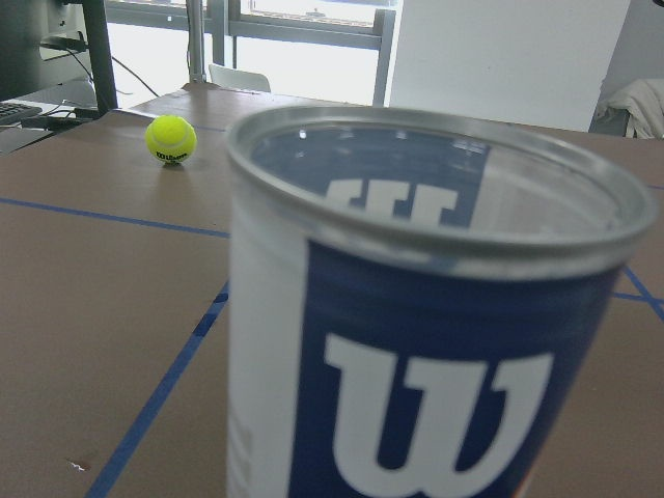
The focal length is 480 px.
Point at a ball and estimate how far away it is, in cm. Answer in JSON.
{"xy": [171, 140], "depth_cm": 66.2}
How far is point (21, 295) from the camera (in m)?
0.388
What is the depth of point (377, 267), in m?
0.111
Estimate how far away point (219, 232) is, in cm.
51.8
